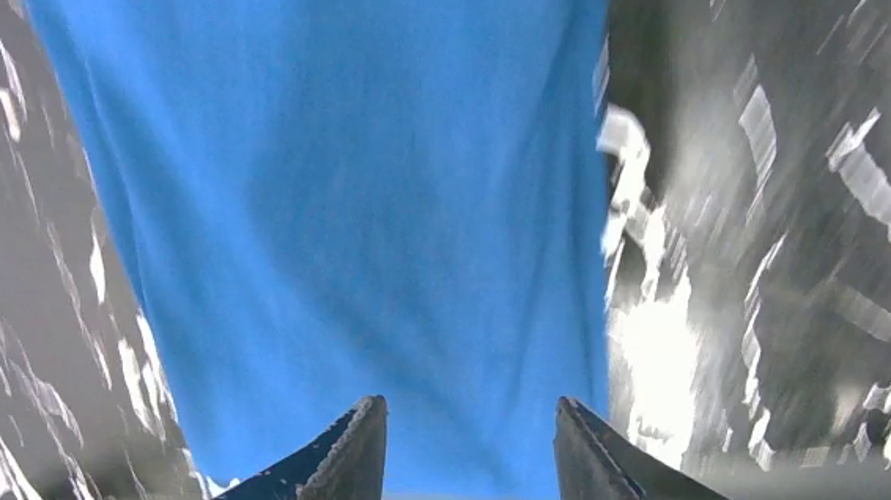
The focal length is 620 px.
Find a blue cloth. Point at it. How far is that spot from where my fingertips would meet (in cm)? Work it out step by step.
Where the fingertips would meet: pixel (468, 414), depth: about 14.9 cm
Blue cloth: pixel (348, 169), depth: about 23.0 cm
Forward = object depth - fingertip depth = 23.0 - 14.9 = 8.1 cm
Right of the fingertips: about -4.6 cm
Down from the fingertips: about -8.1 cm
Straight-line distance = sqrt(forward^2 + right^2 + down^2) = sqrt(8.1^2 + (-4.6)^2 + (-8.1)^2) = 12.3 cm
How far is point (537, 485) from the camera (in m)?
0.27
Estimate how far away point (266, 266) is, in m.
0.26
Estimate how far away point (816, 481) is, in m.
0.25
